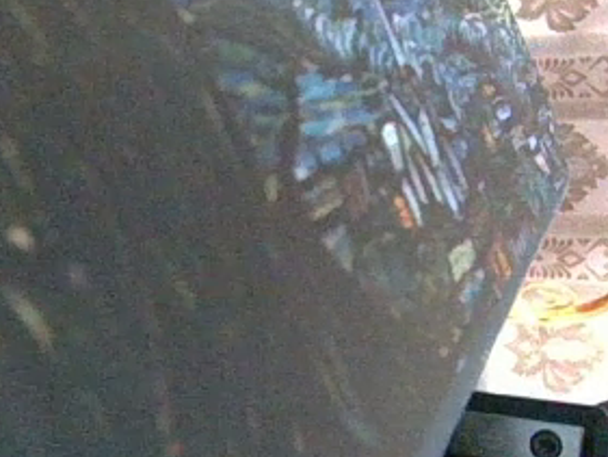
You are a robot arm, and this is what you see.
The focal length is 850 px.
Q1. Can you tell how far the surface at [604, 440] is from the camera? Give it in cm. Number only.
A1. 16.9

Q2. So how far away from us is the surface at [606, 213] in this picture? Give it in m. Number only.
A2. 0.691

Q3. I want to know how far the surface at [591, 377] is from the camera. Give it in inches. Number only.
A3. 27.1

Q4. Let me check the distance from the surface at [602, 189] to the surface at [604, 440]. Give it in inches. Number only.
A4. 21.8

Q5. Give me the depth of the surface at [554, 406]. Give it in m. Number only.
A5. 0.177

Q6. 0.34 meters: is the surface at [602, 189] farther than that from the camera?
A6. Yes.

